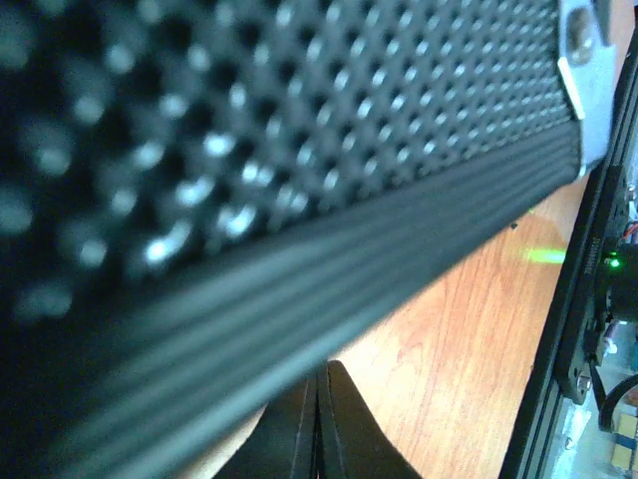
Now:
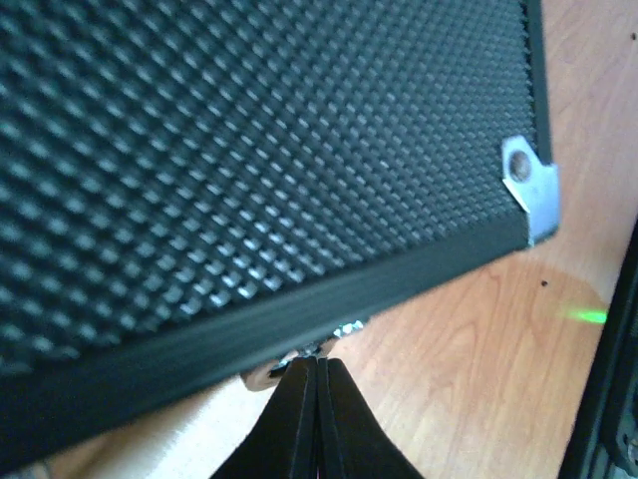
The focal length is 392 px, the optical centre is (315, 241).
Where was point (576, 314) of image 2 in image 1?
[540, 255]
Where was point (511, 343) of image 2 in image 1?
[481, 293]
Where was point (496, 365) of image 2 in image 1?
[466, 317]
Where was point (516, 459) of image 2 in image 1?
[481, 408]
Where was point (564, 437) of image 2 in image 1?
[523, 379]
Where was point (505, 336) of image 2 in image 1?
[475, 286]
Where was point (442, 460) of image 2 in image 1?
[411, 424]
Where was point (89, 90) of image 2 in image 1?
out of view
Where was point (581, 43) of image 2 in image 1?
out of view
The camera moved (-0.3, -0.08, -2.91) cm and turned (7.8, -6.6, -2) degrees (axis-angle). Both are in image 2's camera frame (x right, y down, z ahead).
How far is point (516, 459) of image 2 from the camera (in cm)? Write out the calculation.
In image 1: (481, 408)
Lens distortion: small
Without the rotation = (481, 408) rotated by (-7.8, 6.6, 2) degrees = (545, 496)
Shift in y = 496 − 459 = 37 px
Pixels from centre = 496 − 241 = 255 px
Depth = (focal length × move down − pixels from centre × move ahead) ÷ shift = (392 × (-0.08) − 255 × (-2.91)) ÷ 37 = (-31.36 − (-742.05)) ÷ 37 = 710.69 ÷ 37 = 19.2 cm
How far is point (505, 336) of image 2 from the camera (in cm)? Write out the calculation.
In image 1: (475, 286)
Lens distortion: small
Without the rotation = (475, 286) rotated by (-7.8, 6.6, 2) degrees = (533, 353)
Shift in x = 533 − 505 = 28 px
Pixels from centre = 533 − 315 = 218 px
Depth = (focal length × move right − pixels from centre × move ahead) ÷ shift = (392 × (-0.3) − 218 × (-2.91)) ÷ 28 = (-117.6 − (-634.38)) ÷ 28 = 516.78 ÷ 28 = 18.5 cm
